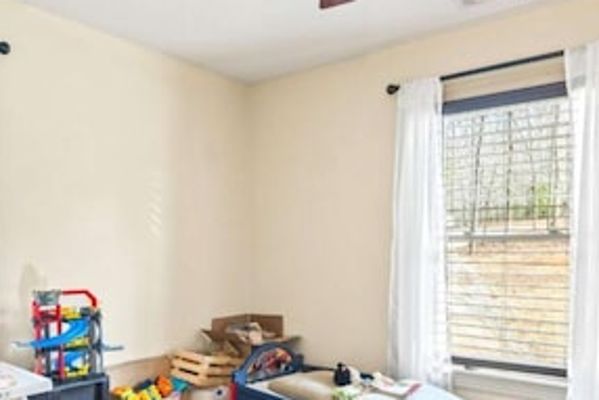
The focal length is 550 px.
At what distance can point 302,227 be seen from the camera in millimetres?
3921

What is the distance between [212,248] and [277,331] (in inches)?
29.7

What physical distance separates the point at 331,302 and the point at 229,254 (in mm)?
828

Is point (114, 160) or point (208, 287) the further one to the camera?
point (208, 287)

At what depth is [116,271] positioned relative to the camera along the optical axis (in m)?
3.20

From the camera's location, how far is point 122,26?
10.3 feet

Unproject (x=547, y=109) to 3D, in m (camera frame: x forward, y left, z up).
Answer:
(3.16, -1.28, 0.46)

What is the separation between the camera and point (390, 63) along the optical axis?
3615 mm

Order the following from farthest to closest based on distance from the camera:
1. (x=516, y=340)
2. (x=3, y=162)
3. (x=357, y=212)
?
(x=357, y=212)
(x=516, y=340)
(x=3, y=162)

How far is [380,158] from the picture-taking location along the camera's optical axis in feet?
11.9

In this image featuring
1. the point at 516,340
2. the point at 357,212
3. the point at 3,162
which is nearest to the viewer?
the point at 3,162

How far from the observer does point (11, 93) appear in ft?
8.91

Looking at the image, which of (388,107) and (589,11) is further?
(388,107)

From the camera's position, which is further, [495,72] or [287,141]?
[287,141]

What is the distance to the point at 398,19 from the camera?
10.5 ft

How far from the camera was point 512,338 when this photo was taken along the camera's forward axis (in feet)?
10.3

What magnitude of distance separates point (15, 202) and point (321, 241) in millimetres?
1982

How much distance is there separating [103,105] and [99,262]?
929 mm

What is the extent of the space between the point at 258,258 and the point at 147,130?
1.29 metres

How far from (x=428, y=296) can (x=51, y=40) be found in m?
2.54

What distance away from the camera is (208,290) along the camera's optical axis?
3814 mm

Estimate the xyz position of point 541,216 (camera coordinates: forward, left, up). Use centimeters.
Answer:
(311, -124, -10)

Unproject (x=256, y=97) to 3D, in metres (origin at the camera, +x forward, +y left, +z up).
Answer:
(4.23, 0.35, 0.77)
